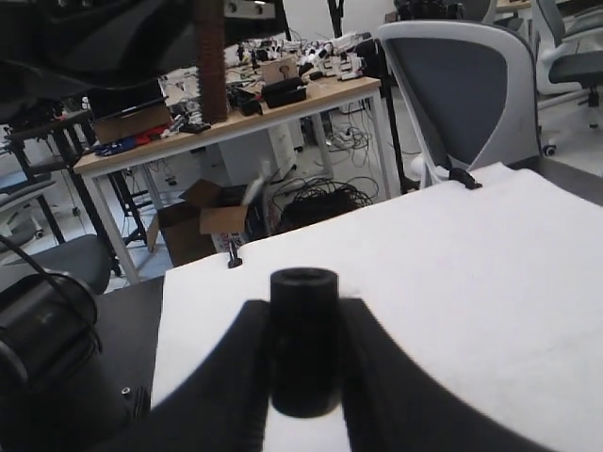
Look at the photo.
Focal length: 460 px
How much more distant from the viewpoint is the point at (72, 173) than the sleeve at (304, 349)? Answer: 218 cm.
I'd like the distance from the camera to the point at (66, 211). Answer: 347 cm.
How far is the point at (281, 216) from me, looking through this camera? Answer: 221 cm.
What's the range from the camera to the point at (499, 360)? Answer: 42 cm.
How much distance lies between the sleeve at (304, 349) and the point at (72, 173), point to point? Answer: 246 cm.
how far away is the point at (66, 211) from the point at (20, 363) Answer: 348 cm.
